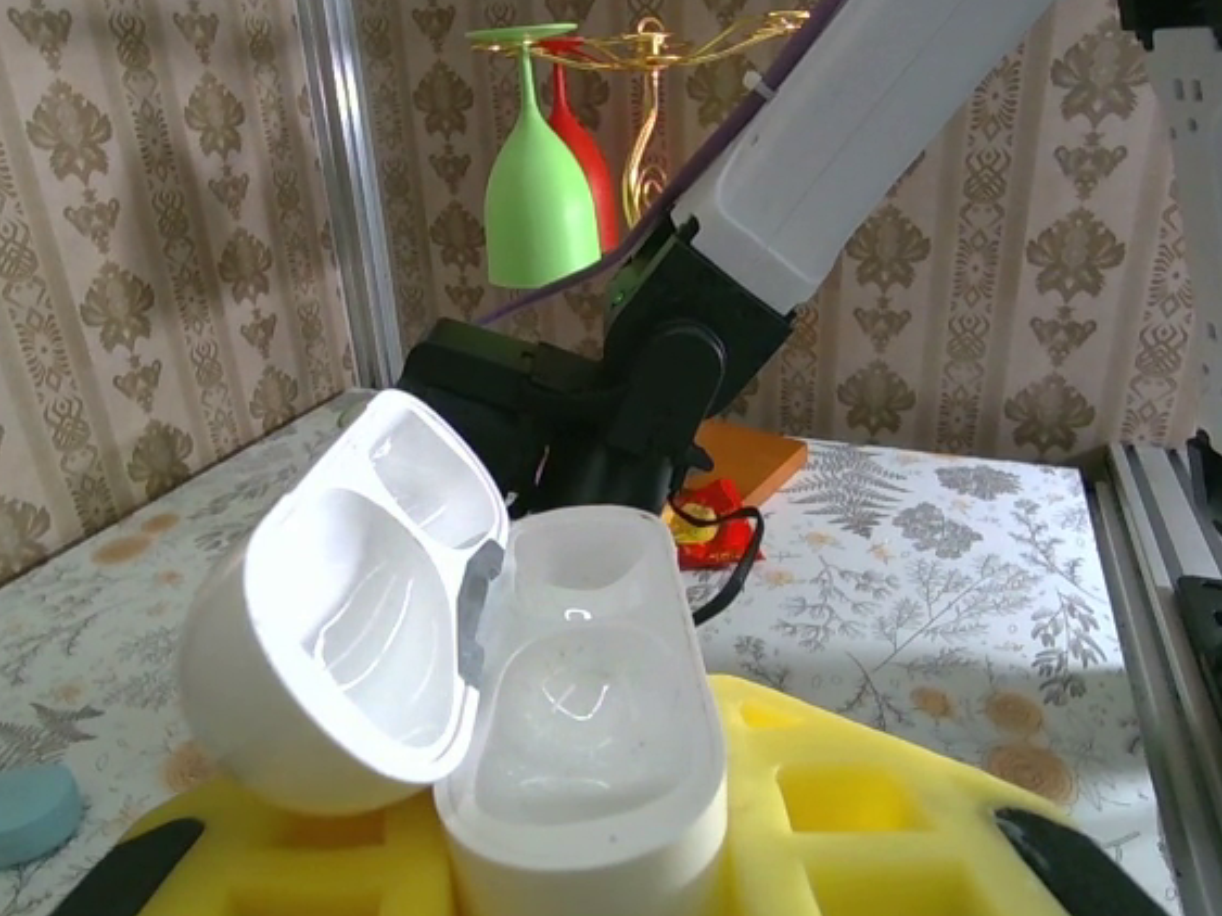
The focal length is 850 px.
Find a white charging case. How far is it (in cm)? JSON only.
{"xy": [393, 643], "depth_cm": 6.8}
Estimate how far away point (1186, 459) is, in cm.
66.6
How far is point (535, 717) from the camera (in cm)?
6.8
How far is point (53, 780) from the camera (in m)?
0.390
